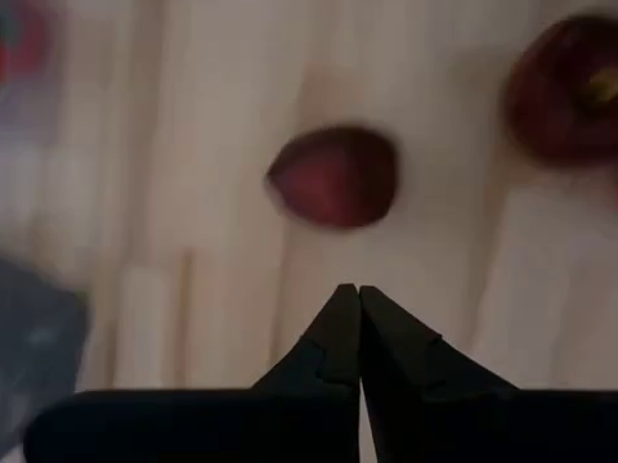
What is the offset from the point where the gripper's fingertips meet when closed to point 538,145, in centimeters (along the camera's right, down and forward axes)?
(8.5, -5.7, 6.7)

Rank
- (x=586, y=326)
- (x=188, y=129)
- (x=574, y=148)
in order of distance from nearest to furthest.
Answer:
1. (x=574, y=148)
2. (x=586, y=326)
3. (x=188, y=129)

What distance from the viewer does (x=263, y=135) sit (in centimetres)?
28.3

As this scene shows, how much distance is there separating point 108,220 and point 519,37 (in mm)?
310

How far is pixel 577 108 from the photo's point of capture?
0.162 metres

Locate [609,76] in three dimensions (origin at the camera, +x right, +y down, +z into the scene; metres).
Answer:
(0.117, -0.061, 0.157)

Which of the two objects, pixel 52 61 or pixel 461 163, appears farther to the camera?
pixel 52 61

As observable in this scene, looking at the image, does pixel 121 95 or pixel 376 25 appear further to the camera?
pixel 121 95

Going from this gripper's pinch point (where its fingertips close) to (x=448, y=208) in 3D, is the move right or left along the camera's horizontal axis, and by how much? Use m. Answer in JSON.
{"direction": "right", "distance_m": 0.072}

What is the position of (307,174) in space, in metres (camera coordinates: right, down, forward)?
(-0.001, -0.029, 0.213)

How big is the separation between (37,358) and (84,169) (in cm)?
17.6

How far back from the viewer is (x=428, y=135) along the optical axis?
251 millimetres

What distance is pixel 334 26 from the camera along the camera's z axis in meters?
0.260

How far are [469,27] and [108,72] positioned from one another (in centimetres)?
25.3

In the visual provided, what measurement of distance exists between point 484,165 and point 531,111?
0.074 metres

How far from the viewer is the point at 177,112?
11.85 inches

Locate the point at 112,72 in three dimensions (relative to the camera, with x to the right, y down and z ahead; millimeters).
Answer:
(-145, -118, 313)

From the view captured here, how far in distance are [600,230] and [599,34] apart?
115 mm

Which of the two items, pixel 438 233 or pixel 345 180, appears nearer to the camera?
pixel 345 180

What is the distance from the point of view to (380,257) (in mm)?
270

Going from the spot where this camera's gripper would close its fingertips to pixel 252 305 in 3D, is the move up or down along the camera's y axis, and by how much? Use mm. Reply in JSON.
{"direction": "down", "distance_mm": 33}

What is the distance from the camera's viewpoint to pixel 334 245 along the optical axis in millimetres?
278

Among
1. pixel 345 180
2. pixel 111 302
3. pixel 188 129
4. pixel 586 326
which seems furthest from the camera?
pixel 111 302

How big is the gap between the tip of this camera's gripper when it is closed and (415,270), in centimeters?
16.4

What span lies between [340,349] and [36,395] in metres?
0.415

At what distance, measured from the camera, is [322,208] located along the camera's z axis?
0.217m

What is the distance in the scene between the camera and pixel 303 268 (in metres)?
0.287
